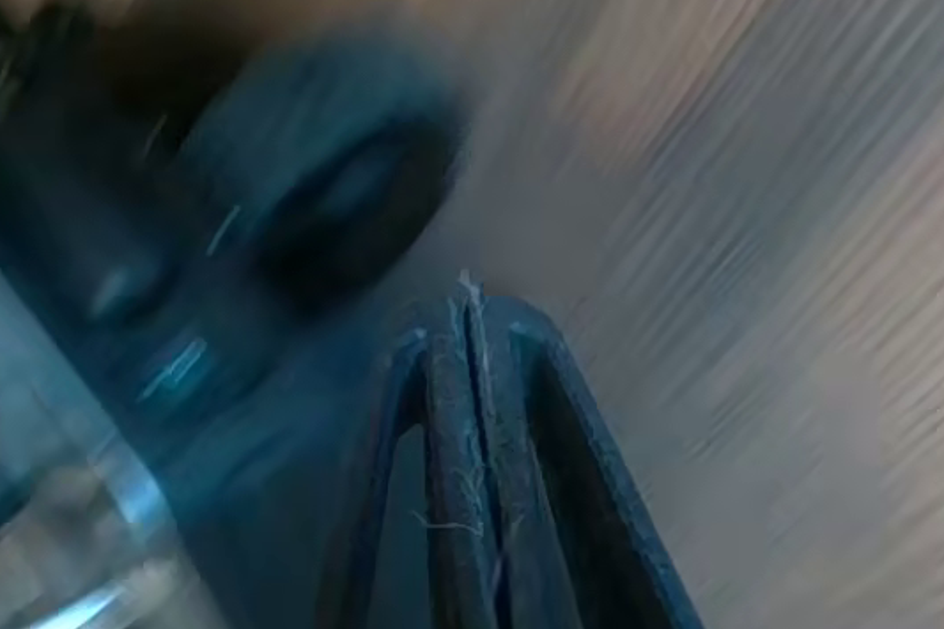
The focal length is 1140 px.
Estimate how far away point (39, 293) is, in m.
0.389
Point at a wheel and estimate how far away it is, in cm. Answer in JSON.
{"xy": [319, 147], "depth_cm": 44.8}
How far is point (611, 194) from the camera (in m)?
0.479
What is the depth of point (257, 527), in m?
0.359
